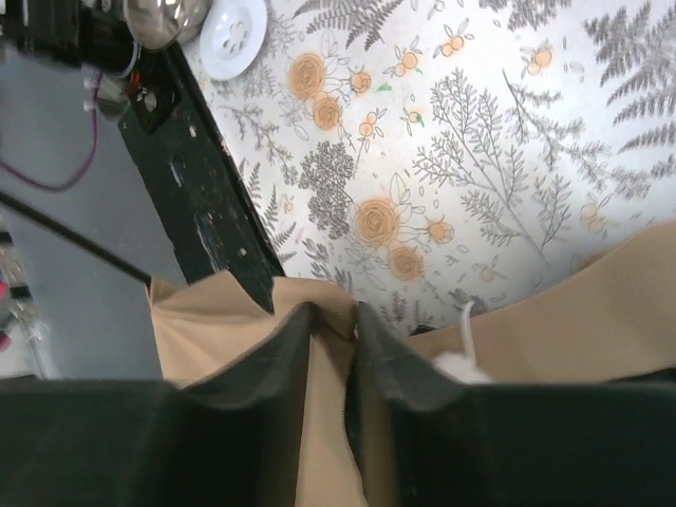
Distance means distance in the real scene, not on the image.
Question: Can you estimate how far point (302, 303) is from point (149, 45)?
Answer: 41.4 centimetres.

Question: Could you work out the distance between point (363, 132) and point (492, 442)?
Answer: 33.3 centimetres.

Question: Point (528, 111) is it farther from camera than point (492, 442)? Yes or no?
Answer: Yes.

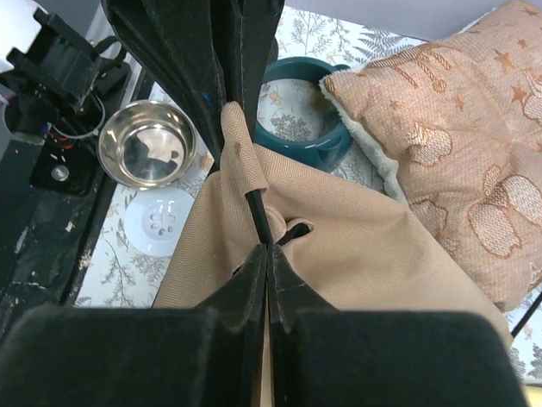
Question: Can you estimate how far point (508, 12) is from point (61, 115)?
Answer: 57.2 centimetres.

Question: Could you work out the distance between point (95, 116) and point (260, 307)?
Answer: 42.4 centimetres.

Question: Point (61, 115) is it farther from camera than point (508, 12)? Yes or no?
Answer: No.

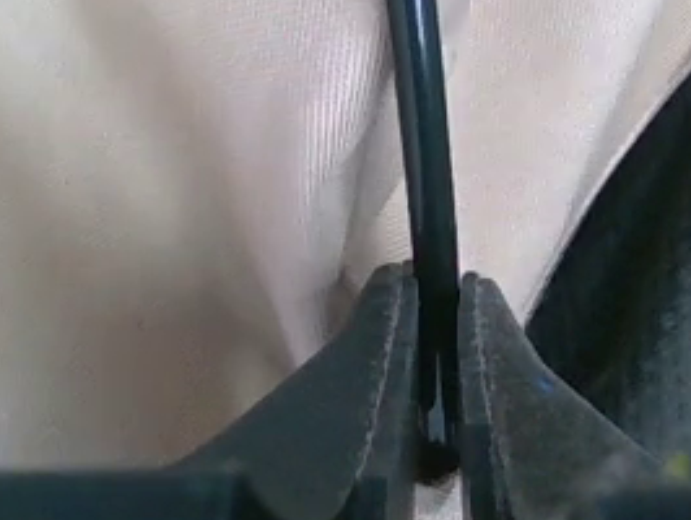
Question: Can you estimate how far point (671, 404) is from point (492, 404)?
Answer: 12.9 centimetres.

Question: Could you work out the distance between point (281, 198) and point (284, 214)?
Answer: 0.3 centimetres.

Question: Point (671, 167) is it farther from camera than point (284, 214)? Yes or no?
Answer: Yes.

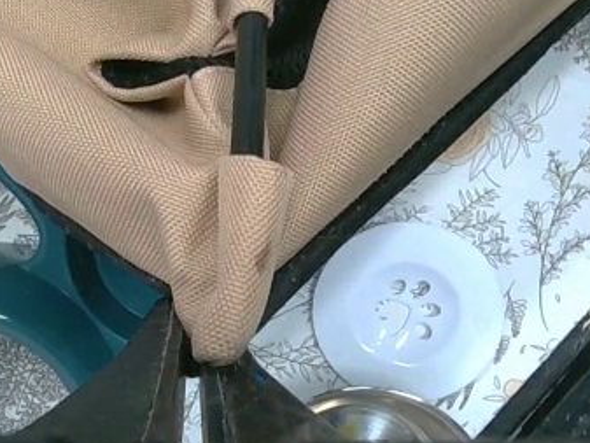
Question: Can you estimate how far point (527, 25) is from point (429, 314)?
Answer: 22.0 centimetres.

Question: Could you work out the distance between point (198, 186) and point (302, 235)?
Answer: 3.4 centimetres.

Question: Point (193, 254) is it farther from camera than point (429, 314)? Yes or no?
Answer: No.

